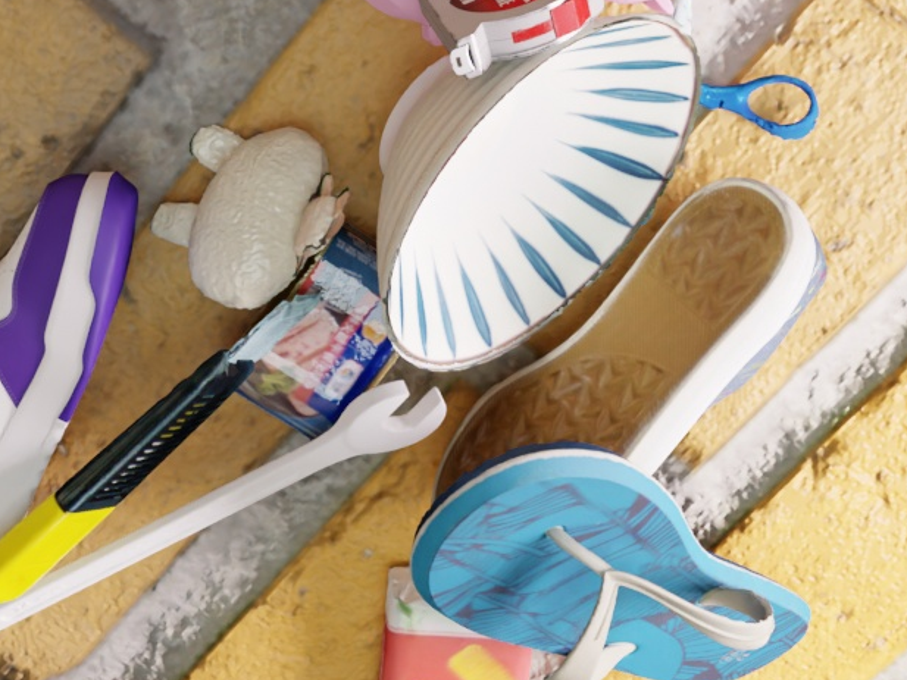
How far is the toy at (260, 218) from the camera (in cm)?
60.3
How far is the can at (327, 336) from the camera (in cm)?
63.4
